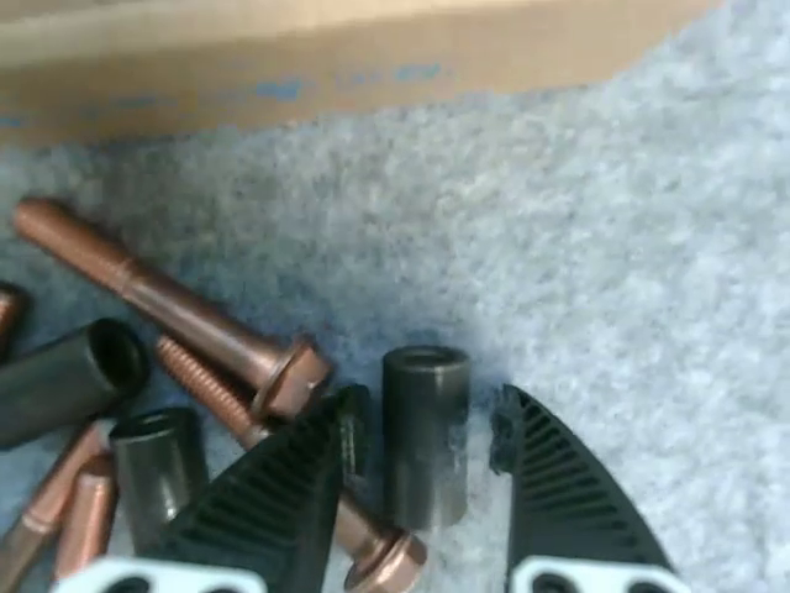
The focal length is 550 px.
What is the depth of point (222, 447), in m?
0.128
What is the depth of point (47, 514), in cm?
12.5
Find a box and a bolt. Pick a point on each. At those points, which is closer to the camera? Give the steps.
Box: pixel (94, 68), depth ~ 7.0 cm
Bolt: pixel (286, 377), depth ~ 11.3 cm
Depths: 7.0 < 11.3
Closer: box
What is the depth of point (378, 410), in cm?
12.5
